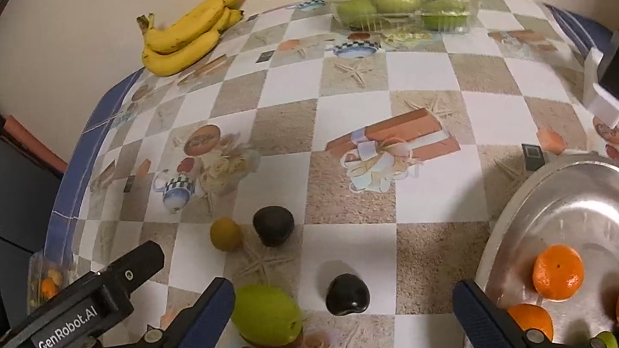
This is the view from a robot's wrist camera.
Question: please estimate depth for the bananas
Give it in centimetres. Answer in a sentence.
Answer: The distance between the lens and the bananas is 29.2 cm.

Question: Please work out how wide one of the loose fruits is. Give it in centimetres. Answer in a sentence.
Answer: The width across one of the loose fruits works out to 2.7 cm.

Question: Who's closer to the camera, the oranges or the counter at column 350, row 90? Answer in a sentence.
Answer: Between the counter and the oranges, the nearer to the camera turns out to be the oranges.

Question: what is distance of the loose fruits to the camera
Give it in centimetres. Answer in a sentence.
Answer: From the viewpoint of this photo, the loose fruits are 14.8 cm away.

